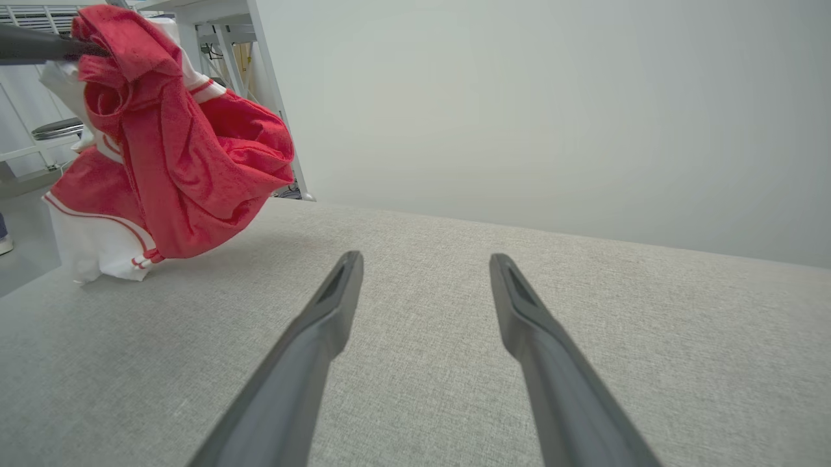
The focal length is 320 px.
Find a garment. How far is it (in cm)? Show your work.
Position in the image: (171, 183)
Opposite edges: (95, 143), (292, 175)
Apparent size = √((292 - 95)² + (175 - 143)²) = 200 px
Real size ≈ 16.7 cm
Distance = focal length · real size / apparent size = 320 · 16.7 / 200 = 26.7 cm
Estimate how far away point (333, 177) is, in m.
0.789
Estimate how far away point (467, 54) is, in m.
0.517
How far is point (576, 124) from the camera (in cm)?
50.1
